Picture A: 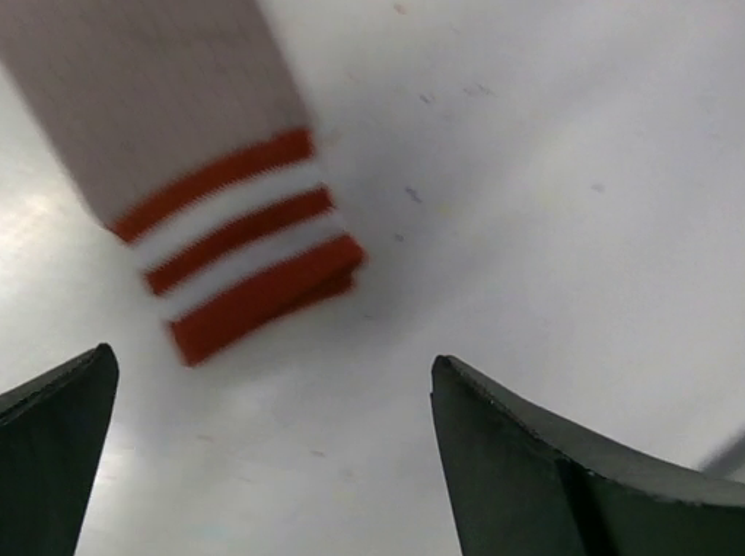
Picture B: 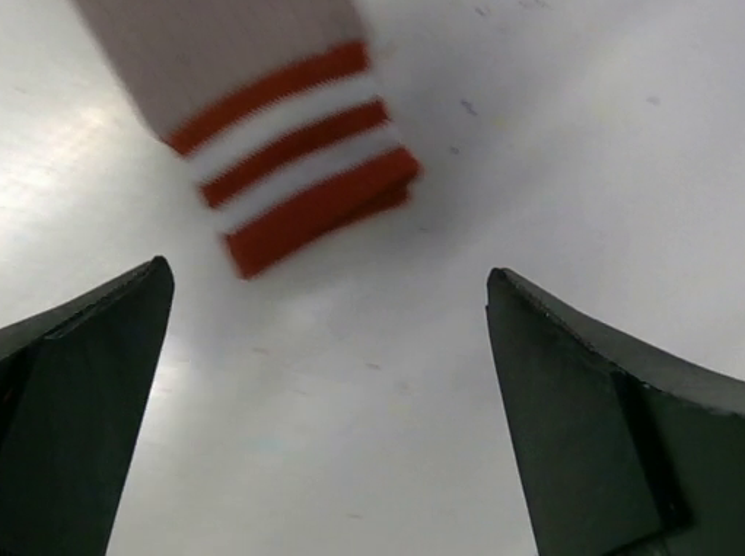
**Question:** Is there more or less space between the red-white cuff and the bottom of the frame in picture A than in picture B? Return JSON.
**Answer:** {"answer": "less"}

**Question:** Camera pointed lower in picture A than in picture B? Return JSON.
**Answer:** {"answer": "no"}

